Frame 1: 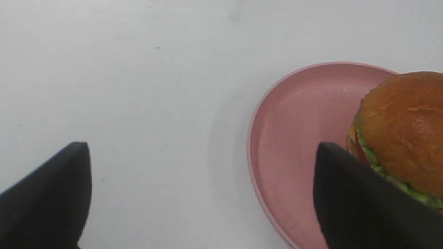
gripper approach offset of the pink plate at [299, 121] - 9.7 inches
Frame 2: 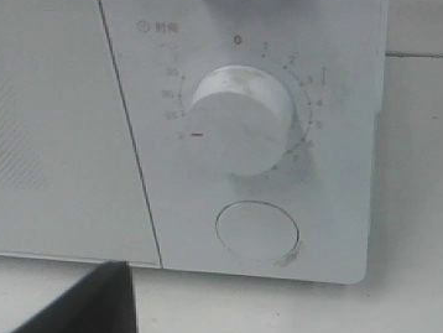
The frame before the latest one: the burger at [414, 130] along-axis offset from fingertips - 6.2 inches
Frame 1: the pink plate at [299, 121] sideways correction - right 3.9 inches
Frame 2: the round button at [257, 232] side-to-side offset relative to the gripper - left 0.6 inches
